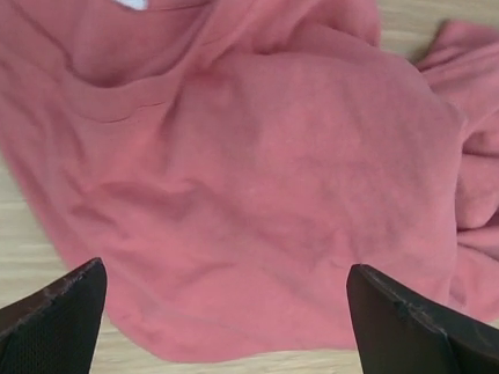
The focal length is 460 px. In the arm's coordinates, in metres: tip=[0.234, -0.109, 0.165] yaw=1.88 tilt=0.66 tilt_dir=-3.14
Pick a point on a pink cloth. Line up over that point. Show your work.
Pink cloth: at (225, 140)
Spot straight below the gripper: (182, 193)
Gap right in the image ≈ 0.022 m
Gap up in the image ≈ 0.032 m
Image right, in the arm's axes = (cos(yaw), sin(yaw)) = (cos(1.88), sin(1.88)) = (-0.304, 0.953)
Image up, in the arm's axes = (-sin(yaw), cos(yaw)) = (-0.953, -0.304)
Move = gap right × image right + gap up × image up = 0.022 × (-0.304, 0.953) + 0.032 × (-0.953, -0.304) = (-0.037, 0.011) m
Target = tip + move = (0.234, -0.109) + (-0.037, 0.011) = (0.197, -0.098) m
Length of the move = √((-0.037)² + 0.011²) = 0.039 m
Lined up already (within 0.02 m)? 0.039 ≥ 0.02, so no
